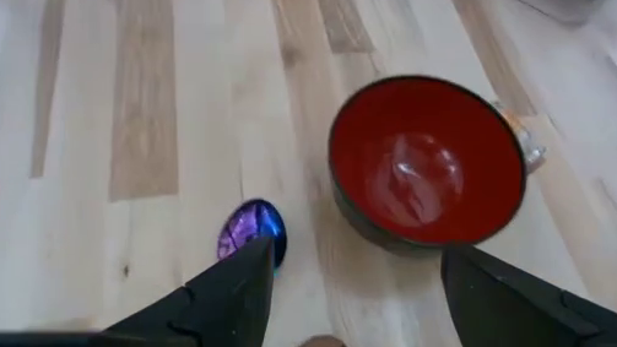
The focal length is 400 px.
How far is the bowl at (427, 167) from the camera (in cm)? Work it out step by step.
Real size ≈ 10.5 cm
Opposite edges: (427, 76), (427, 245)
Apparent size = 245 − 76 = 169 px
Depth = focal length × real size / apparent size = 400 × 10.5 / 169 = 24.9 cm
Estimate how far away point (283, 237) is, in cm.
25.8
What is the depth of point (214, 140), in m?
0.296
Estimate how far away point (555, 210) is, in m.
0.294
